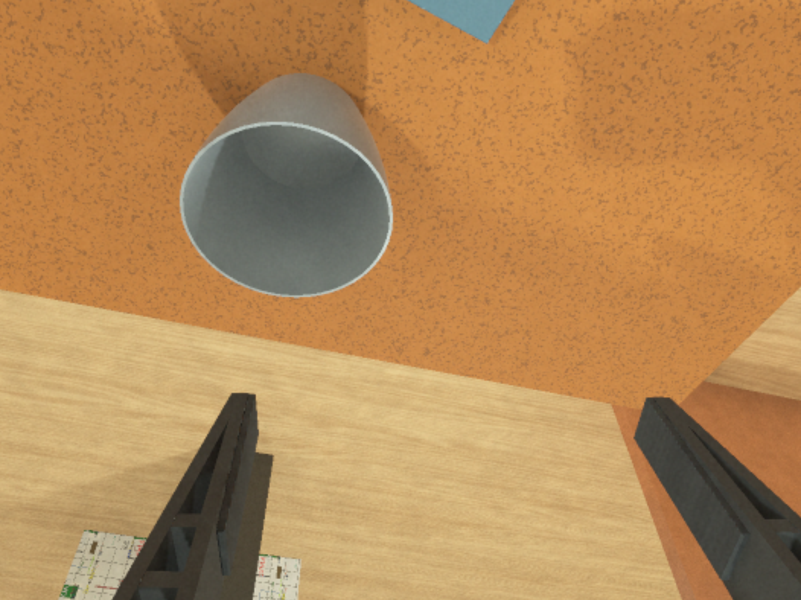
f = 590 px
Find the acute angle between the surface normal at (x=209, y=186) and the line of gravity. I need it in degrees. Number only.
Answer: 81
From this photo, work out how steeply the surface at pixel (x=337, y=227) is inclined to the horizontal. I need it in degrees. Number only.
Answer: 79
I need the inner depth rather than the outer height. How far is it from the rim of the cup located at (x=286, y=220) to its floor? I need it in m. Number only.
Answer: 0.07
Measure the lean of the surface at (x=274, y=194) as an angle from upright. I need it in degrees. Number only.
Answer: 14
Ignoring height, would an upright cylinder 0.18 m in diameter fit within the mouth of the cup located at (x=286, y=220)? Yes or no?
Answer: No
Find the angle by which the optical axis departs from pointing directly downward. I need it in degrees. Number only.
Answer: 43
